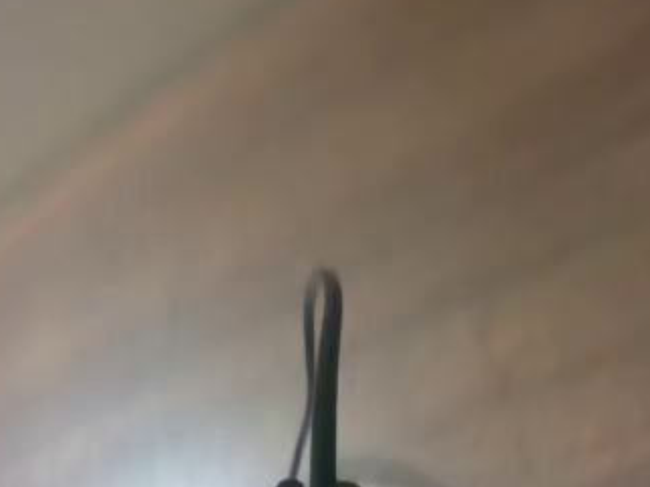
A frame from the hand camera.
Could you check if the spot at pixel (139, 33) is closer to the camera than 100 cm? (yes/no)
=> yes
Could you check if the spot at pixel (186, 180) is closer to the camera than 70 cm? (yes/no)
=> yes
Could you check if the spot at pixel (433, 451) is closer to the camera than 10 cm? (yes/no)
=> no
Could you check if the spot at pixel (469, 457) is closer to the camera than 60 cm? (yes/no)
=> yes
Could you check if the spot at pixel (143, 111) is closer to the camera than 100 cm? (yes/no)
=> yes
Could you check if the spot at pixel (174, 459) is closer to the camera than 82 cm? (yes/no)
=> yes
